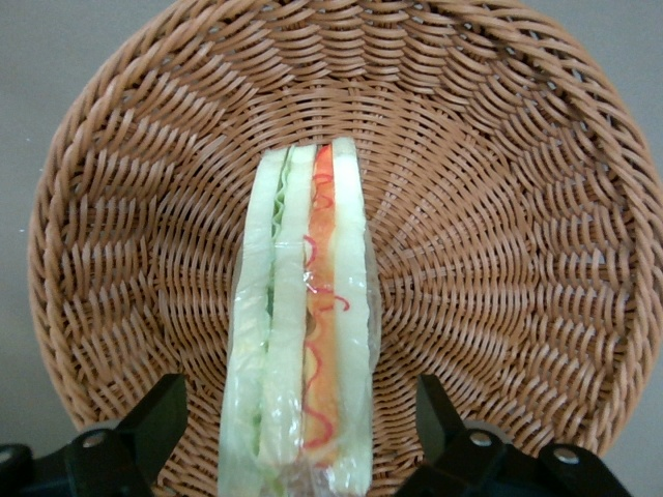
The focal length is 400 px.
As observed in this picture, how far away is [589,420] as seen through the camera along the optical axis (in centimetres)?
19.1

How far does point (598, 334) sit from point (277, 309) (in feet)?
0.520

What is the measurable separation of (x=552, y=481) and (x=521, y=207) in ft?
0.509

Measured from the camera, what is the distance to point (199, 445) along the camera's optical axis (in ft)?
0.747

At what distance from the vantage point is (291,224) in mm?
161

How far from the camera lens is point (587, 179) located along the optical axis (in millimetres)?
180

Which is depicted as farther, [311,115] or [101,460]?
[311,115]

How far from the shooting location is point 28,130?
8.85 inches

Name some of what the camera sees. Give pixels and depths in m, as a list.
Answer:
- sandwich [306,343]: 0.135 m

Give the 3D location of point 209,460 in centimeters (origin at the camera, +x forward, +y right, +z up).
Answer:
(22.6, -7.1, -11.7)

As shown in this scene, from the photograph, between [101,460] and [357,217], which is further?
[357,217]

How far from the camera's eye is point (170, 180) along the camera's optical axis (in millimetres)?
215

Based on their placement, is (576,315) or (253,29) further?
(576,315)

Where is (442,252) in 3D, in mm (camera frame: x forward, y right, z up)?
(218, 59, 1)

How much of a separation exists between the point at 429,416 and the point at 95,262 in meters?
0.173

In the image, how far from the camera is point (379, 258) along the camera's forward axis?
21.9cm

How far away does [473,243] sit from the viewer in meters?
0.216

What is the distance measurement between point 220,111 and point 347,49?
70 millimetres
